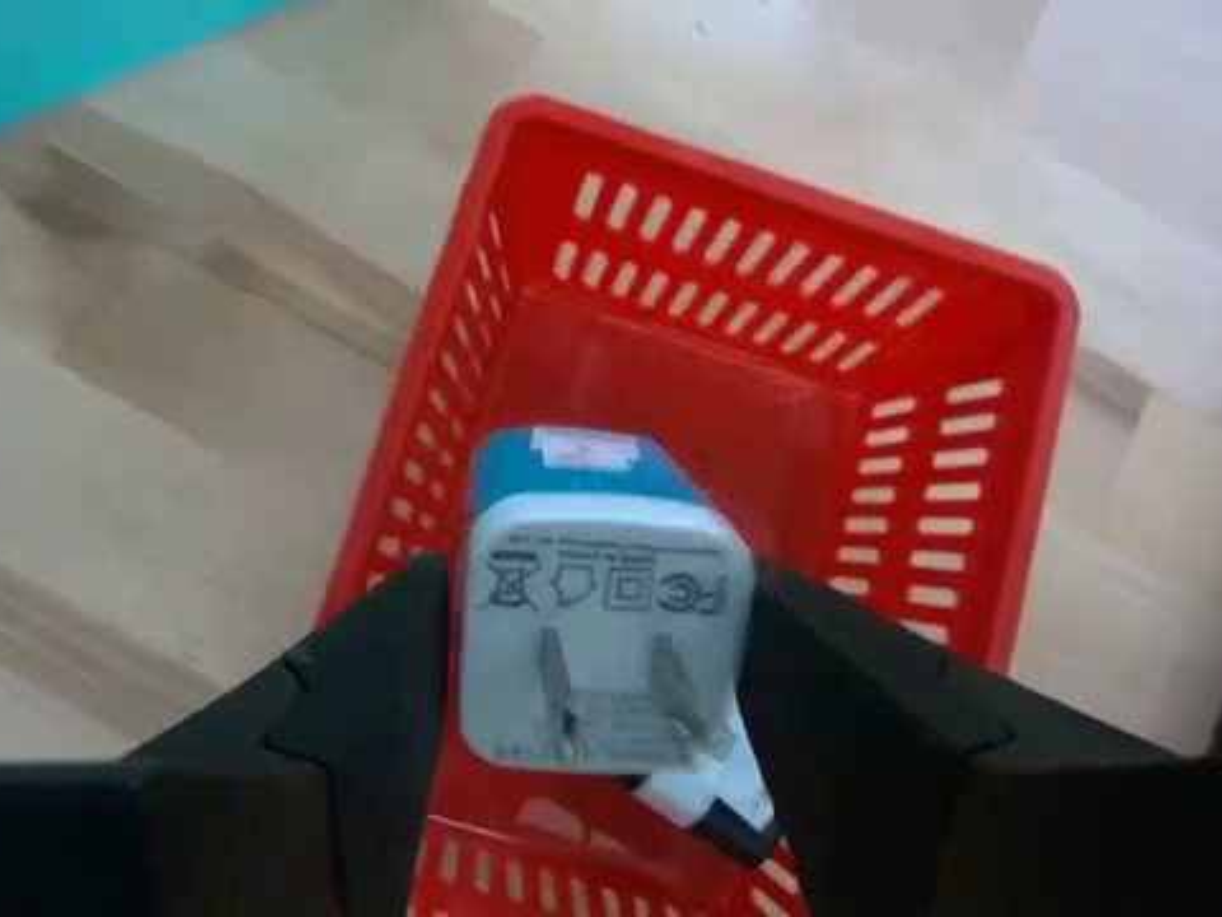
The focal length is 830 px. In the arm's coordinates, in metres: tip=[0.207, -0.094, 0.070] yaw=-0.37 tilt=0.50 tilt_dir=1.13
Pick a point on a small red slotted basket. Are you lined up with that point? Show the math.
Small red slotted basket: pixel (678, 301)
Going straight down, the gripper lands at: (607, 597)
Error right in the image: about 0.028 m
Error up in the image: about 0.068 m
Image right, in the arm's axes = (cos(yaw), sin(yaw)) = (cos(-0.37), sin(-0.37)) = (0.932, -0.362)
Image up, in the arm's axes = (-sin(yaw), cos(yaw)) = (0.362, 0.932)
Move = error right * image right + error up * image up = 0.028 * (0.932, -0.362) + 0.068 * (0.362, 0.932) = (0.051, 0.053) m
New position = tip + move = (0.207, -0.094) + (0.051, 0.053) = (0.258, -0.041) m
Length of the move = sqrt(0.051^2 + 0.053^2) = 0.074 m
Lined up (within 0.02 m)? 0.074 >= 0.02, so no
